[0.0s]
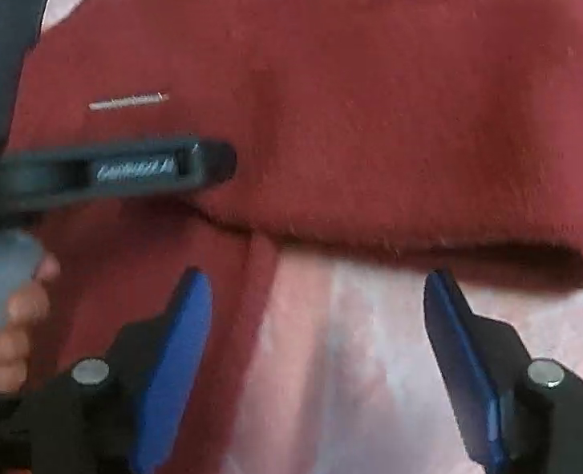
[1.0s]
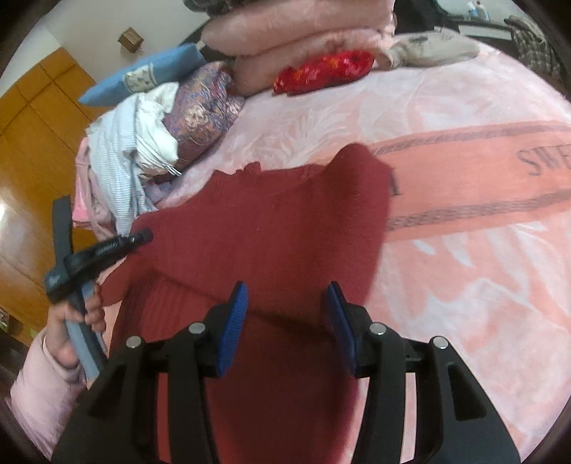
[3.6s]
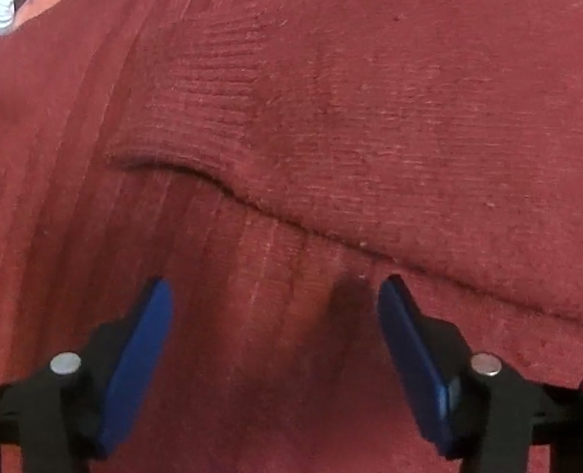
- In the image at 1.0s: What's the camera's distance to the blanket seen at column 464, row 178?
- 16.3 centimeters
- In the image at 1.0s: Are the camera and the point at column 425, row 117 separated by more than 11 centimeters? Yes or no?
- yes
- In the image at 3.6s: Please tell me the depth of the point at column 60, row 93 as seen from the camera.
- 19.6 centimeters
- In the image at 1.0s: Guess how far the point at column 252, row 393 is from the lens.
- 15.5 centimeters
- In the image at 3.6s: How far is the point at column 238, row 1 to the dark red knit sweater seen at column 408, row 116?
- 10.2 centimeters
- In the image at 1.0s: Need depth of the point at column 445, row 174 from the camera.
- 17.8 centimeters
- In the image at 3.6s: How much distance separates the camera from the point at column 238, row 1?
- 17.4 centimeters
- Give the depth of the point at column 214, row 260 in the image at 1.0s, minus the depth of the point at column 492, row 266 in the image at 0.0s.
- 6.7 centimeters
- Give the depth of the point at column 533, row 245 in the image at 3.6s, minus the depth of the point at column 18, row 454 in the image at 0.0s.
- 5.2 centimeters
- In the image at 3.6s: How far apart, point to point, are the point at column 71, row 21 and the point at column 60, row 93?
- 6.0 centimeters
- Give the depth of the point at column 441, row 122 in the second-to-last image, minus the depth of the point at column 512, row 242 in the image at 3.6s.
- 8.5 centimeters
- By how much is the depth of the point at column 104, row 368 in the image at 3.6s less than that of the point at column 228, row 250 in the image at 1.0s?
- 17.0 centimeters
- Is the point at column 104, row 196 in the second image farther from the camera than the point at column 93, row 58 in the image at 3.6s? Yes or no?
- yes
